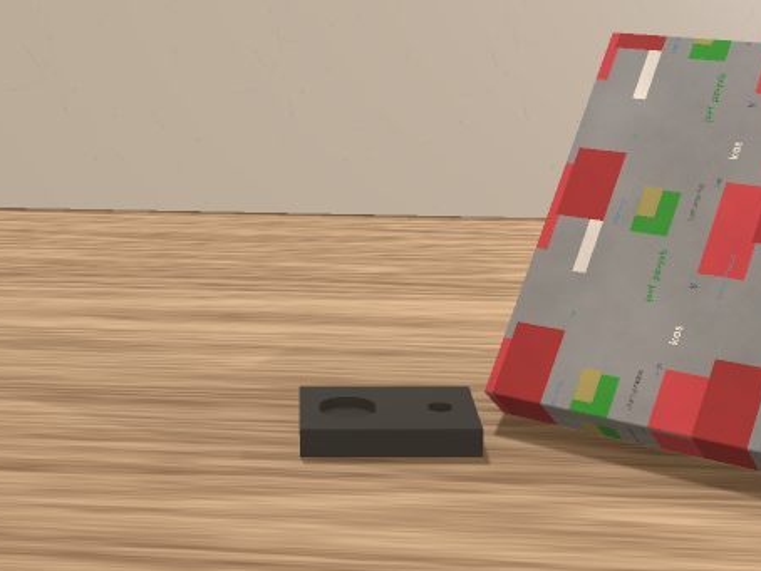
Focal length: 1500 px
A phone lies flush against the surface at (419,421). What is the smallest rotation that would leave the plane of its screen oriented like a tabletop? 1°
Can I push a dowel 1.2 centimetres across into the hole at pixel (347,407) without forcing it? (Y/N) Y
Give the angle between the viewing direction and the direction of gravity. 74°
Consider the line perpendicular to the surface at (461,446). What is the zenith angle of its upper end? 90°
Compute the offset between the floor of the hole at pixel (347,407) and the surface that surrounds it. 0.5 centimetres
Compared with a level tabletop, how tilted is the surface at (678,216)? 51°
